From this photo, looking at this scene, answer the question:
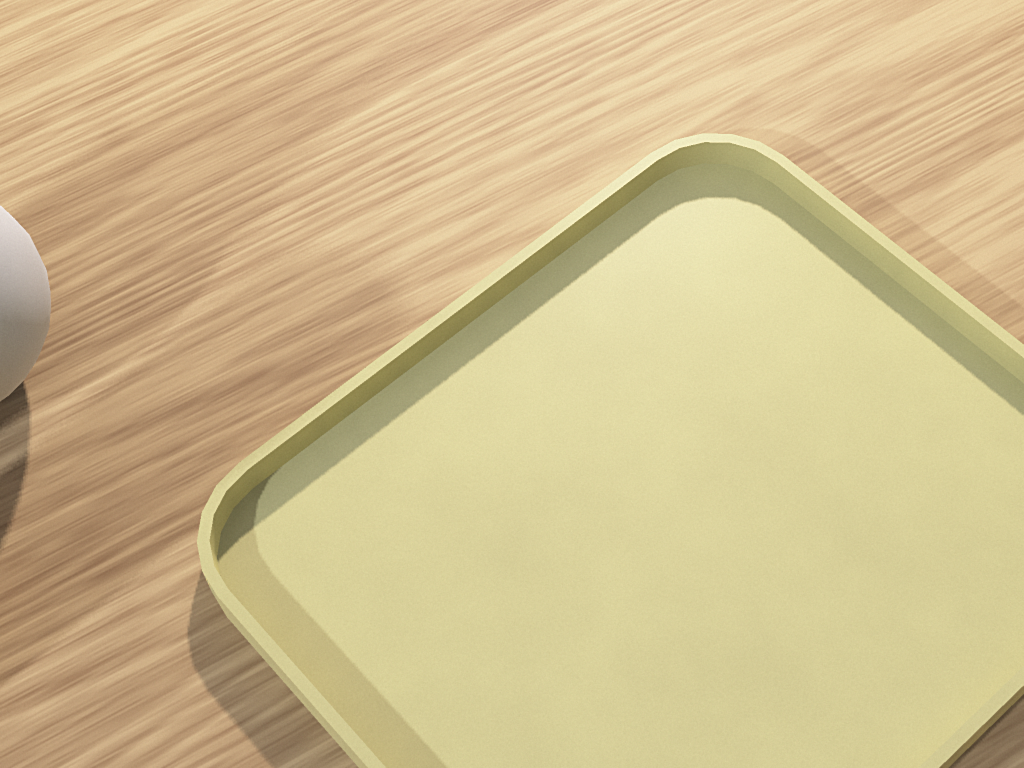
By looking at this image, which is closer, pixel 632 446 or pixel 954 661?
pixel 954 661

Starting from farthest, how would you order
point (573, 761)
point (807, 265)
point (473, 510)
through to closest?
point (807, 265), point (473, 510), point (573, 761)

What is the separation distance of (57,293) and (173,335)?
41 mm

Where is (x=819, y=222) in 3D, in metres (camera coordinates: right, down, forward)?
(0.095, -0.050, 0.539)

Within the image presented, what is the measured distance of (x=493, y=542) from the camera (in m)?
0.487

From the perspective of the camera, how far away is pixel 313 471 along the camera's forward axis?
502mm

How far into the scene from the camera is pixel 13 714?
18.53 inches

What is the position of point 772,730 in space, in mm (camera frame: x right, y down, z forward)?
(68, 90, 456)

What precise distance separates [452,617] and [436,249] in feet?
0.411

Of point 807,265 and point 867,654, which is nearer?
point 867,654

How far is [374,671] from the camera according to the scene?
1.539 ft

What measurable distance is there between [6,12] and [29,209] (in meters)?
0.087

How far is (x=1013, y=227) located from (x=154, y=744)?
0.974 feet

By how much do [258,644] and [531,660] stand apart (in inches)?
2.87

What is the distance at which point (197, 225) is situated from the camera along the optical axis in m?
0.553

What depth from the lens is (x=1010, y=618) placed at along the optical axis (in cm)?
46.9

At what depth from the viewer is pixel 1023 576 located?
18.70 inches

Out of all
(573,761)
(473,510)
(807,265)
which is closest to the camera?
(573,761)

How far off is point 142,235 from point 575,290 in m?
0.139

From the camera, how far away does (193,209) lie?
55.6cm

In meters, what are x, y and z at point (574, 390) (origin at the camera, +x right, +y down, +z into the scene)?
(0.018, 0.002, 0.512)

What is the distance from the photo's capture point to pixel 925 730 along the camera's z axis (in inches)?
17.87
